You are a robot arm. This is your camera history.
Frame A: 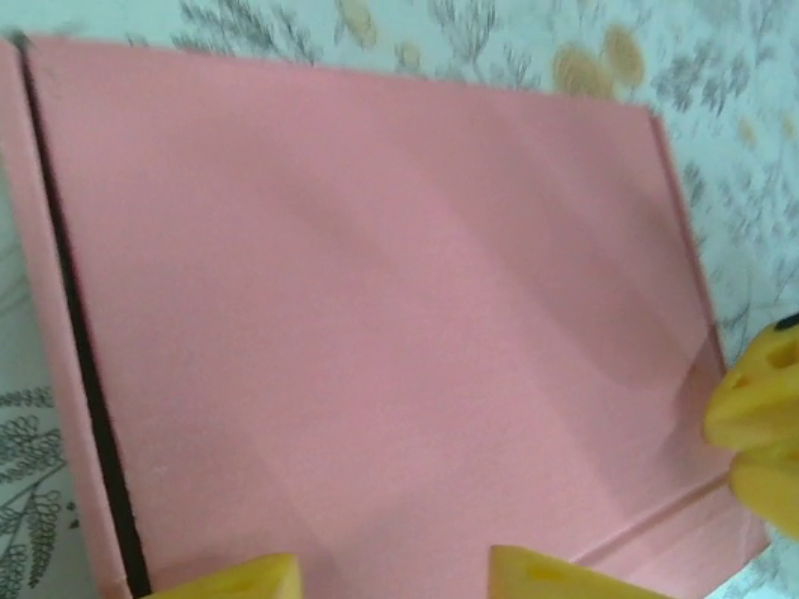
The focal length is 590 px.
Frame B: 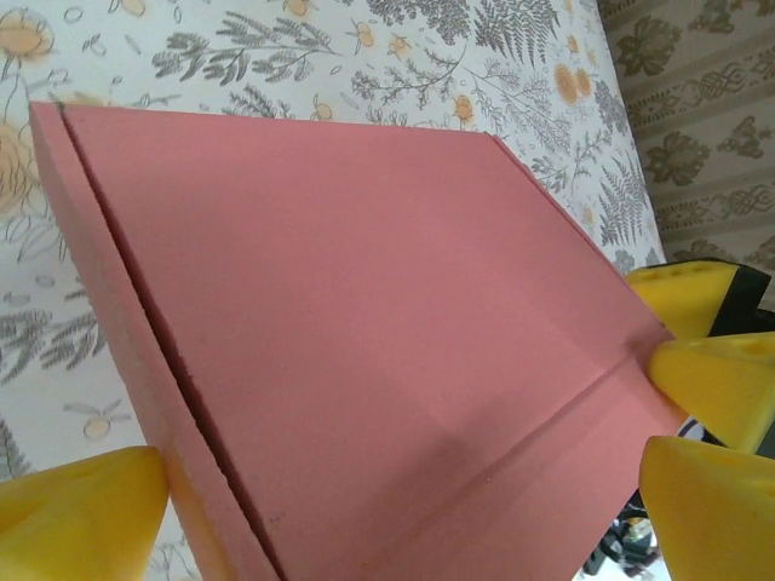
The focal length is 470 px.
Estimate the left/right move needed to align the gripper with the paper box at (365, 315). 0.9 cm left to line up with the paper box at (365, 315).
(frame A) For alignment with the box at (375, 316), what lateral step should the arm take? 0.3 cm left or so.
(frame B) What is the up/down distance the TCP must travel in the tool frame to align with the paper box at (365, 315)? About 1.3 cm up.
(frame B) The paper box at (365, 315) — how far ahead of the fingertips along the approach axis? Around 3.8 cm to go.
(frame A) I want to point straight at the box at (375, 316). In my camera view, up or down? I'd say up.
